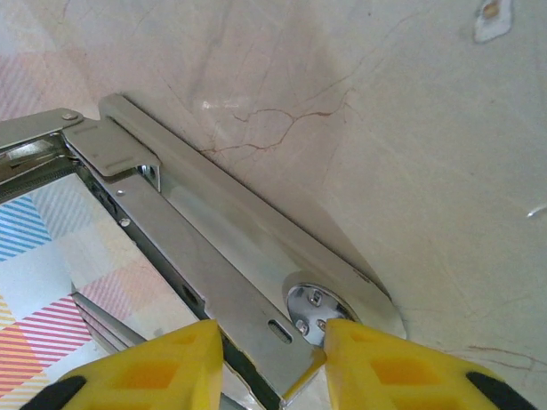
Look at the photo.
I want to know how far the spot at pixel (224, 213) is from the camera. Answer in millimetres.
Approximately 119mm.
Is it the spot at pixel (12, 281) or the spot at pixel (532, 258) that's farther from the camera?
The spot at pixel (12, 281) is deeper.
Answer this for the image: the spot at pixel (40, 297) closer to the camera than the spot at pixel (486, 63)?
No
how far the spot at pixel (532, 258) from the spot at pixel (424, 126)
Answer in millimetres.
Around 32mm, point to point.
Please tell me the depth of the spot at pixel (424, 126) as seen from the camera. Answer in millimetres.
It's about 71mm away.
Report the depth value at the spot at pixel (414, 84). Answer in millimetres.
Around 69mm.
